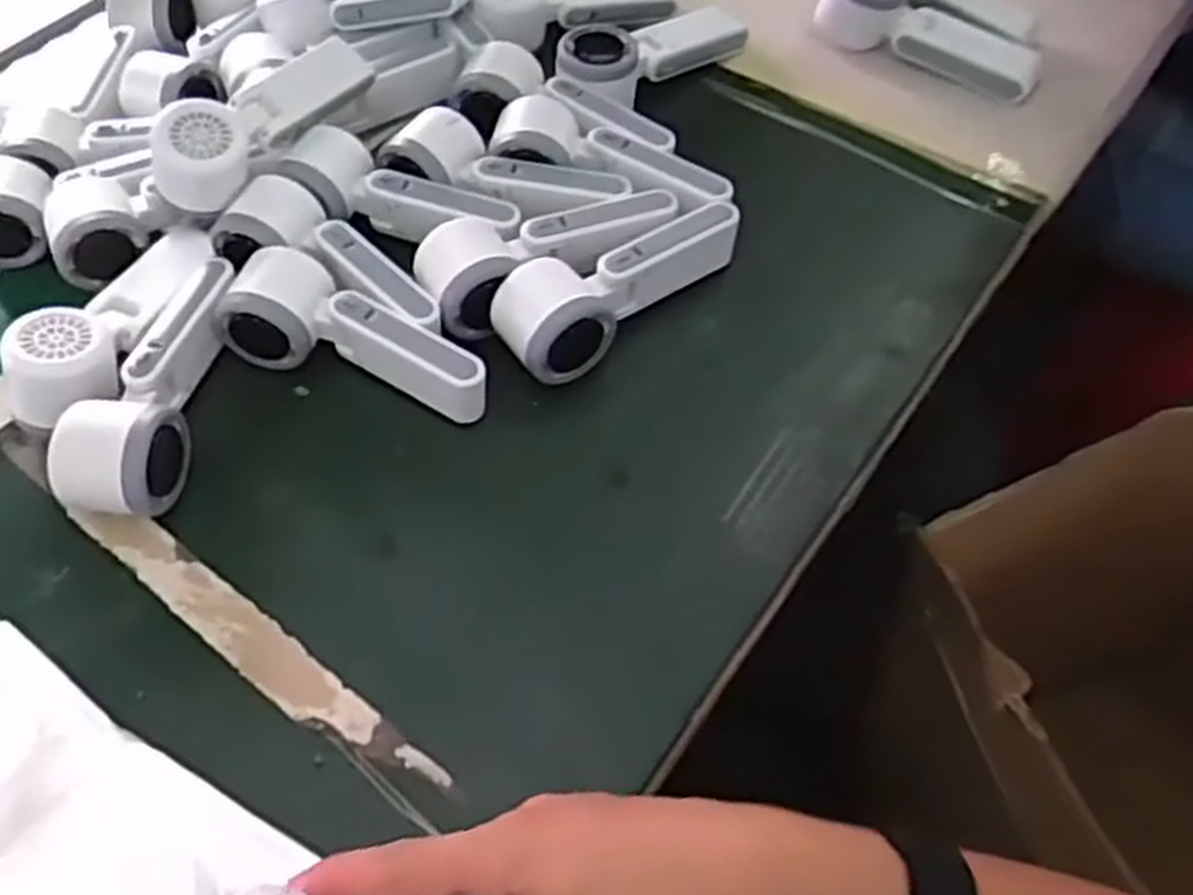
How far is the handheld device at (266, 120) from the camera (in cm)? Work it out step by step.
Edges: (156, 190), (340, 38)
Real span ≈ 15.5 cm
Span in pixels = √((340 − 156)² + (190 − 38)²) = 239 px
Focal length ≈ 1000 px
Distance from the camera = focal length × real span / span in pixels = 1000 × 15.5 / 239 = 64.9 cm
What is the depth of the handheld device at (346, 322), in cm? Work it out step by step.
Edges: (233, 280), (472, 424)
Real span ≈ 16.1 cm
Span in pixels = √((472 − 233)² + (424 − 280)²) = 279 px
Distance from the camera = focal length × real span / span in pixels = 1000 × 16.1 / 279 = 57.7 cm
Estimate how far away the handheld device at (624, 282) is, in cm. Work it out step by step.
Edges: (519, 364), (728, 202)
Real span ≈ 15.9 cm
Span in pixels = √((728 − 519)² + (364 − 202)²) = 264 px
Distance from the camera = focal length × real span / span in pixels = 1000 × 15.9 / 264 = 60.2 cm
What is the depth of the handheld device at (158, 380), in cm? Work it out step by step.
Edges: (214, 256), (147, 517)
Real span ≈ 15.1 cm
Span in pixels = √((214 − 147)² + (517 − 256)²) = 269 px
Distance from the camera = focal length × real span / span in pixels = 1000 × 15.1 / 269 = 56.1 cm
